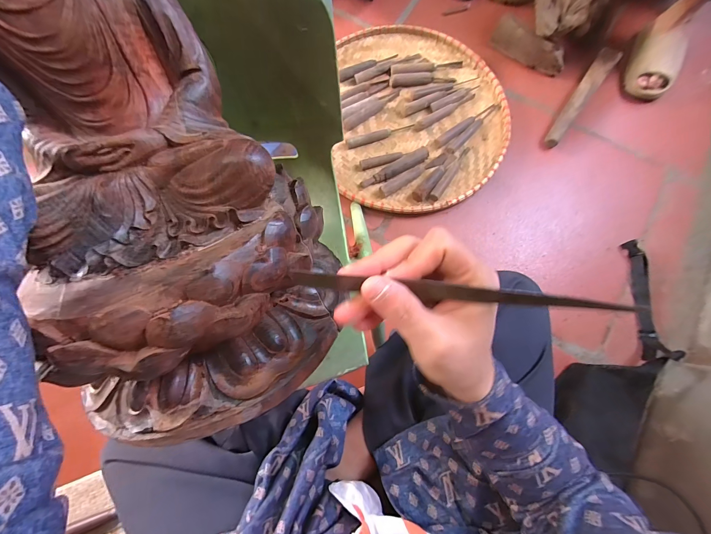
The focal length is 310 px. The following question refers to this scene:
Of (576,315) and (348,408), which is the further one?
(576,315)

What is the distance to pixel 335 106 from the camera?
1.013 feet

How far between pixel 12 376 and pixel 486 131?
32.78 inches

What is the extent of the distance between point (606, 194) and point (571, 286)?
21.5 centimetres

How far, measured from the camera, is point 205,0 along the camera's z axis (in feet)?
0.768

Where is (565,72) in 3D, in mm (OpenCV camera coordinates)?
(512, -473, 764)

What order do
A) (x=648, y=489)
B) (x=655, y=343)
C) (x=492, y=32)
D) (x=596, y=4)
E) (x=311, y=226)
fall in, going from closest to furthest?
1. (x=311, y=226)
2. (x=648, y=489)
3. (x=655, y=343)
4. (x=596, y=4)
5. (x=492, y=32)

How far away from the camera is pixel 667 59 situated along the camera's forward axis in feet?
2.212

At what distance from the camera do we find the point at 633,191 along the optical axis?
670mm

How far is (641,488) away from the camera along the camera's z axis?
1.790 ft

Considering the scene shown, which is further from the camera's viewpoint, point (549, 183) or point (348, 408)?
point (549, 183)

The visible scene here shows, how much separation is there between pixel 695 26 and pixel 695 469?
1.023 metres

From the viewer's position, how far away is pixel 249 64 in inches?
10.99

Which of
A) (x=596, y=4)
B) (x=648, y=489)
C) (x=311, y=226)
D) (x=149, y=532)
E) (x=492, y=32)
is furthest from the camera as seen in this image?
(x=492, y=32)

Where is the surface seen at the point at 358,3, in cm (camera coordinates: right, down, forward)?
(0.8, -66.8, 79.6)

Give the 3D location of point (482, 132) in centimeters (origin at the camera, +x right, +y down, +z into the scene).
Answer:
(29.6, -31.5, 73.4)

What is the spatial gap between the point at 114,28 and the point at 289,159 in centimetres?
22.1

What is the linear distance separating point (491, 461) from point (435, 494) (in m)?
0.127

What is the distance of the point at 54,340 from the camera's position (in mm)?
178

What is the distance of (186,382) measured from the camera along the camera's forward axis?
0.748ft

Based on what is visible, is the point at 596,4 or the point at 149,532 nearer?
the point at 149,532

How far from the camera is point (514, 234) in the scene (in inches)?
27.06

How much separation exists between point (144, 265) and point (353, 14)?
88.0cm
